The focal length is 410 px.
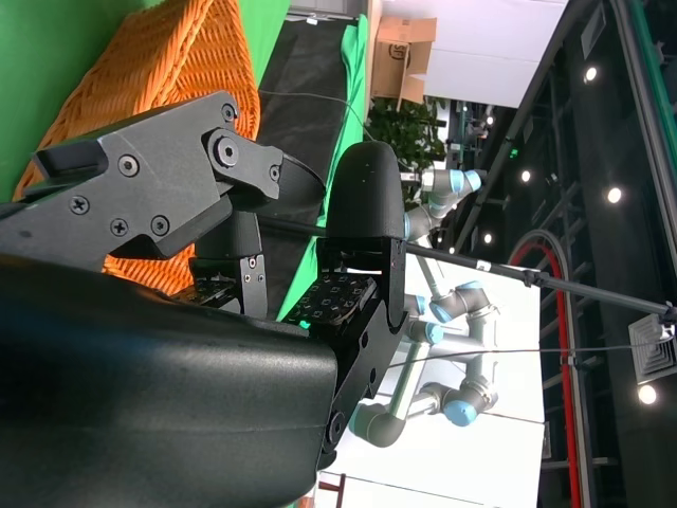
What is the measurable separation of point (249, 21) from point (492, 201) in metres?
5.676

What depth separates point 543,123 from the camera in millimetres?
5546

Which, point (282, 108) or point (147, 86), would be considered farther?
point (282, 108)

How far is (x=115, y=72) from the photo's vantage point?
316 mm

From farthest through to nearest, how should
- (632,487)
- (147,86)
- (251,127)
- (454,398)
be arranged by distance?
(632,487), (454,398), (251,127), (147,86)

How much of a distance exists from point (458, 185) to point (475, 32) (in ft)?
5.310

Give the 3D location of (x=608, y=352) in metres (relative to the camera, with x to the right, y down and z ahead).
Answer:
(2.166, 0.818, 3.322)

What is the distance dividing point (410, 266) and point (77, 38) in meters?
1.986

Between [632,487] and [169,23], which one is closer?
[169,23]

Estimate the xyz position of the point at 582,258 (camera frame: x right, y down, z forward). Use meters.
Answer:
(2.537, 0.062, 4.336)

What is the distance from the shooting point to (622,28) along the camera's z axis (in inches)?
145.84

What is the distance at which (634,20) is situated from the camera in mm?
3601

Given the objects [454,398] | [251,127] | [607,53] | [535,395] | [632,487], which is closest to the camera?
[251,127]

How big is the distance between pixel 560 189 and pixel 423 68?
10.060 ft

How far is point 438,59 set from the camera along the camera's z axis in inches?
105.27

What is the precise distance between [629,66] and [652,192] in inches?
45.51

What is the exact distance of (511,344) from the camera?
1996 millimetres

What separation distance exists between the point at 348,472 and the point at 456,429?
51.5 centimetres

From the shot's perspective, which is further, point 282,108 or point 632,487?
point 632,487

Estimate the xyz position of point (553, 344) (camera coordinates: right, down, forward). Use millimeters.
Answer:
(2215, 966, 4303)

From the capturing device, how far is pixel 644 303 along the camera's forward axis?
3.134ft

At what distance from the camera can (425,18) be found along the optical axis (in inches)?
95.05

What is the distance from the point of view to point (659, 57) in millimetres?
3349
